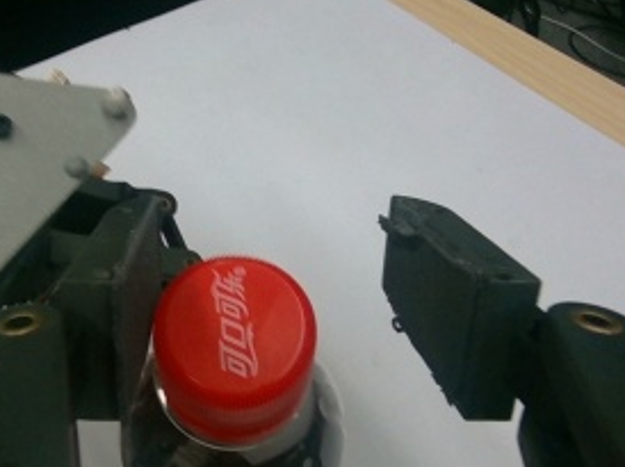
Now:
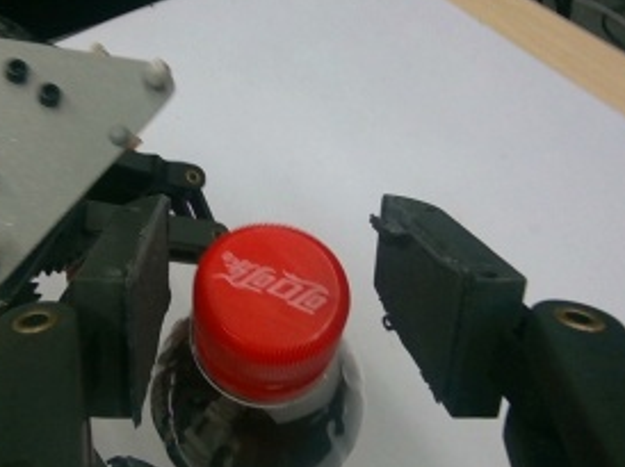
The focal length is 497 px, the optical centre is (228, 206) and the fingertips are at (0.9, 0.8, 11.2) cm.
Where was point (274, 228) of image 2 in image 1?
[241, 260]
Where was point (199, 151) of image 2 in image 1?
[175, 173]
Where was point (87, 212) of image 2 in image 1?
[52, 241]
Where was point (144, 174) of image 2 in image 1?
[109, 196]
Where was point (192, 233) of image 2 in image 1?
[165, 261]
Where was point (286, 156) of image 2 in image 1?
[263, 176]
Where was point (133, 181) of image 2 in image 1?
[99, 209]
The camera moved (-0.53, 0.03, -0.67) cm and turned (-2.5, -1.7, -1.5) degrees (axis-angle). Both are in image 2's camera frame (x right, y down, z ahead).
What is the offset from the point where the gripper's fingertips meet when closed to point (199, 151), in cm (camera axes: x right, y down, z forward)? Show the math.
Same point in image 1: (175, 173)
Lens distortion: small
Without the rotation = (175, 173) rotated by (2.5, 1.7, 1.5) degrees = (191, 150)
Disparity in x = 191 - 199 = -8 px, too small to triangulate
Depth by eye ≈ 36.6 cm
Right of the camera = (x - centre x) × depth / focal length = (199 - 228) × 36.6 / 497 = -2.1 cm
Down from the camera = (y - centre y) × depth / focal length = (151 - 206) × 36.6 / 497 = -4.1 cm
Offset = (right, down, depth) - fingertips = (-2.1, -4.1, 36.6) - (0.9, 0.8, 11.2) = (-3.0, -4.9, 25.4) cm
Between the fingers? no
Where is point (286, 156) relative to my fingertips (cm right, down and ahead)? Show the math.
Same point in image 1: (263, 176)
Lens distortion: small
Without the rotation = (263, 176) rotated by (2.5, 1.7, 1.5) degrees = (279, 155)
Disparity in x = 279 - 286 = -7 px, too small to triangulate
Depth by eye ≈ 36.0 cm
Right of the camera = (x - centre x) × depth / focal length = (286 - 228) × 36.0 / 497 = 4.2 cm
Down from the camera = (y - centre y) × depth / focal length = (156 - 206) × 36.0 / 497 = -3.6 cm
Offset = (right, down, depth) - fingertips = (4.2, -3.6, 36.0) - (0.9, 0.8, 11.2) = (3.3, -4.4, 24.8) cm
Between the fingers? no
